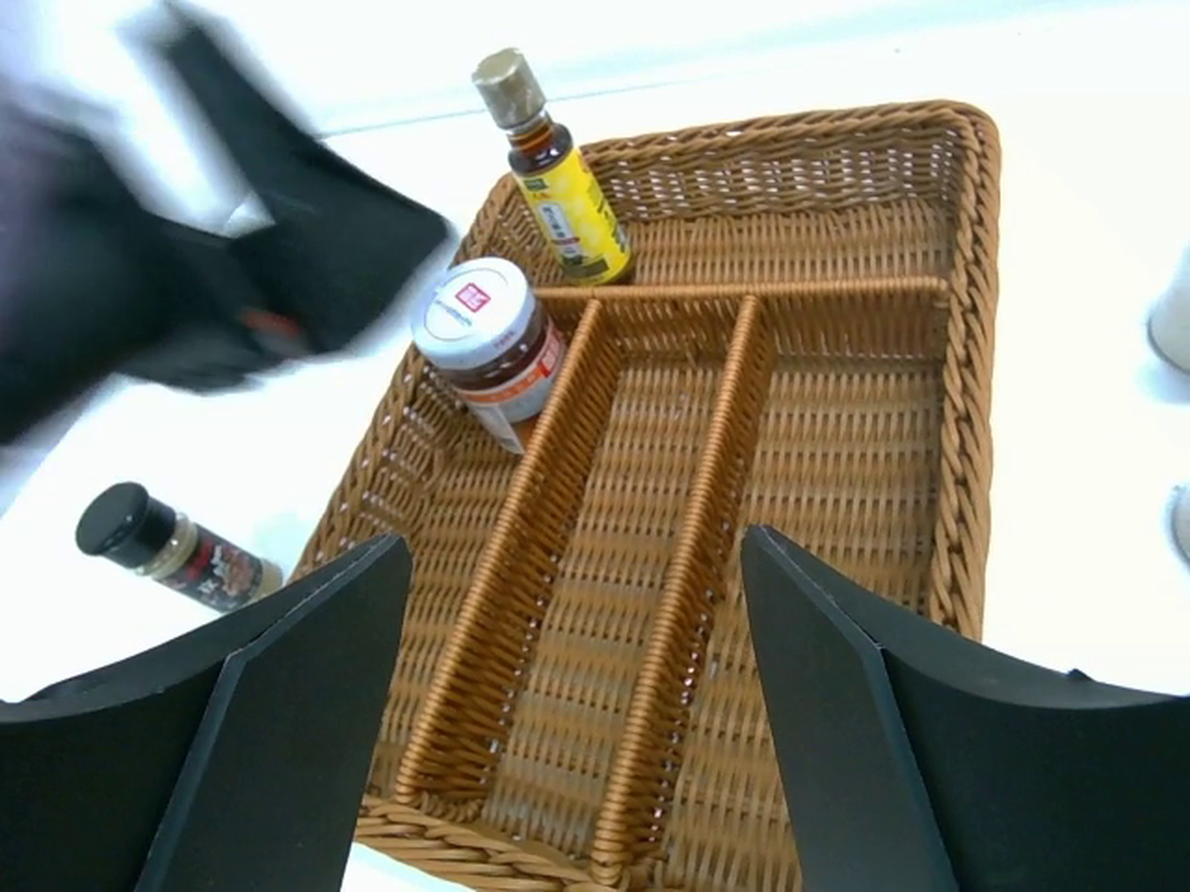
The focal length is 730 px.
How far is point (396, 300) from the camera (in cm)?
24.2
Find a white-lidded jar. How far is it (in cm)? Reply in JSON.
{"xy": [486, 329], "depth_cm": 33.5}
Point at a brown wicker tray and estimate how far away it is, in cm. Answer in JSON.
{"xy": [787, 372], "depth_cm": 37.7}
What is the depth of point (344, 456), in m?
0.48
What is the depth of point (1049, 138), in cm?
41.2
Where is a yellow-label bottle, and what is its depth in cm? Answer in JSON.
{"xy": [560, 186], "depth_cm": 38.6}
